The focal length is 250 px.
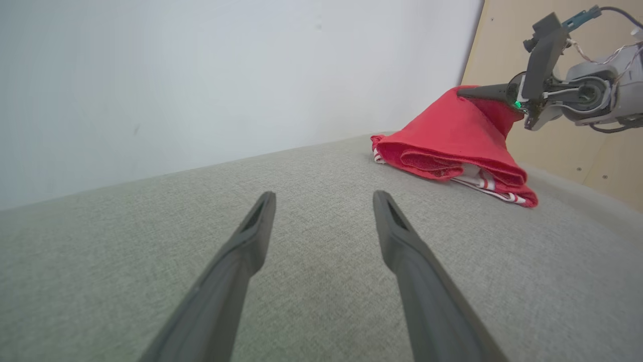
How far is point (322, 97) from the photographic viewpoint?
23.13 inches

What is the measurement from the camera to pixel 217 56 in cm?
41.0

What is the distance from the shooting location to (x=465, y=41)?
0.953 m

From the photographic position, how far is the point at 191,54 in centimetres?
38.4

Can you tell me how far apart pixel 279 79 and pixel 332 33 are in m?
0.169

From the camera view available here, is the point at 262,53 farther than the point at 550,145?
No

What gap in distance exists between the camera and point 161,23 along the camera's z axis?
0.347 m

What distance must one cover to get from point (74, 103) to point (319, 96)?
431mm

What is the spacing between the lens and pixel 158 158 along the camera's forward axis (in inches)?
15.96

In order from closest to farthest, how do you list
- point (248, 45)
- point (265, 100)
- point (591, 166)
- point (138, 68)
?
point (138, 68), point (248, 45), point (265, 100), point (591, 166)

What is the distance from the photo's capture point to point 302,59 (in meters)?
0.518

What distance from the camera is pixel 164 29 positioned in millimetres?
351

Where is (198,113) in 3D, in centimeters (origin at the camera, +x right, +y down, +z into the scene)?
(-20.6, -10.2, 42.1)

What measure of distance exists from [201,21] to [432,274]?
462 mm

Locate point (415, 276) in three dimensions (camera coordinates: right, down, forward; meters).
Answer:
(0.028, 0.031, 0.072)

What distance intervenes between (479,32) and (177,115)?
3.611ft

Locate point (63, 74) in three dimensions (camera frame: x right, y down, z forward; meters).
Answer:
(-0.326, -0.126, 0.298)

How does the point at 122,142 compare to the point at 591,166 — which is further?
the point at 591,166

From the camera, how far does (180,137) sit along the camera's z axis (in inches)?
16.38

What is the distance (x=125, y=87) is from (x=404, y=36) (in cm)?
69.6

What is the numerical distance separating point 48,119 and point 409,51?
2.702 ft

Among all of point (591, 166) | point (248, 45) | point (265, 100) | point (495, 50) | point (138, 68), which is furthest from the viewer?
point (495, 50)
